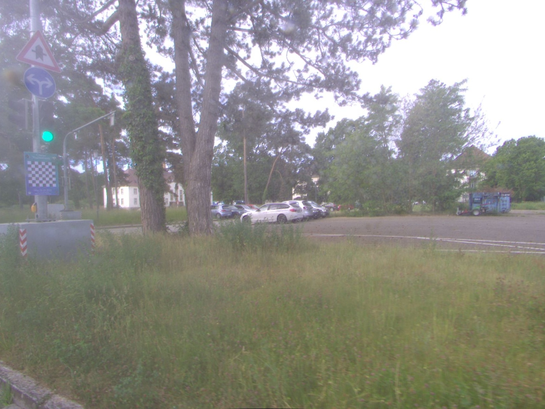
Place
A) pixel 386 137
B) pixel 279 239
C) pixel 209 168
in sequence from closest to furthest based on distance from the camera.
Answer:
pixel 279 239, pixel 209 168, pixel 386 137

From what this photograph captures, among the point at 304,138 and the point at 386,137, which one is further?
the point at 386,137

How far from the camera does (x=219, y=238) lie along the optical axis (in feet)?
25.2

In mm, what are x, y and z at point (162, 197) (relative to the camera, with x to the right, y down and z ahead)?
(-3233, -193, 9760)

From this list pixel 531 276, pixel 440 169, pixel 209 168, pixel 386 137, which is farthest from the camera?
pixel 386 137

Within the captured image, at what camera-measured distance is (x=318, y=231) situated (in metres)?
13.8

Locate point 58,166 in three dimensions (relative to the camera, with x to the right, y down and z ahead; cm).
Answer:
(-459, -77, 710)

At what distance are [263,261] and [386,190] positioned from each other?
2152cm

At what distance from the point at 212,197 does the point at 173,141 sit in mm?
32714

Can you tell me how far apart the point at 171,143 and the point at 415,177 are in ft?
88.7

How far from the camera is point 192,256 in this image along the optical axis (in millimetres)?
6959

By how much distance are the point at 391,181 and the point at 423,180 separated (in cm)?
395

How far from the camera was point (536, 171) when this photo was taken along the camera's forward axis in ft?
202

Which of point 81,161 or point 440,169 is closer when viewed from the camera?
point 440,169

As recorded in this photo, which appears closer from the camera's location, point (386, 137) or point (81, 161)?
point (386, 137)

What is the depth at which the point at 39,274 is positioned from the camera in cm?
498

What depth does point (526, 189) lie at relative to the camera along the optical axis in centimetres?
6266

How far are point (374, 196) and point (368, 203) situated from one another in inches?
31.0

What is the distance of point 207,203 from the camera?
10027 mm

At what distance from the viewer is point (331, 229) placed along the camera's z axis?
1456 cm

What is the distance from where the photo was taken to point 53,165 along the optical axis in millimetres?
7084

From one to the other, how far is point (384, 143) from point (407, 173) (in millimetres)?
2945

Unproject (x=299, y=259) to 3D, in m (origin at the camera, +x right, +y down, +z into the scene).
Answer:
(0.52, 1.05, 6.59)
